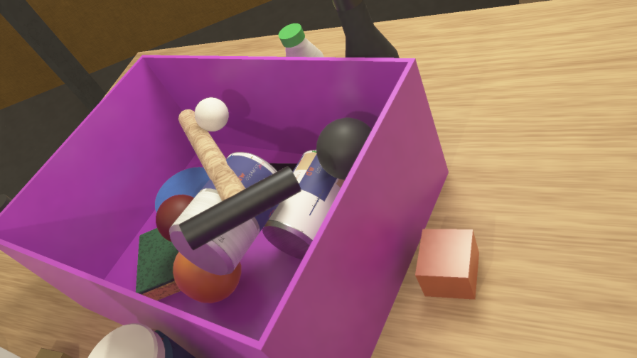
Q: Report the depth value at the block at [448, 263]. (Unit: mm)
A: 495 millimetres
Q: Please report the distance between the lens and the ball at [341, 145]. (Unit: mm)
A: 537 millimetres
Q: The point at [308, 1] and the hammer at [229, 190]: which one is nearer to the camera?
A: the hammer at [229, 190]
Q: What's the distance to the point at [379, 310] from the camera position? (Unit: mm)
A: 512 millimetres
Q: The point at [183, 296] and the point at [129, 316]: which of them is farther from the lens?
A: the point at [183, 296]
Q: In this image, is the point at [502, 1] over 3000 millimetres away from the camera? Yes or no?
A: no
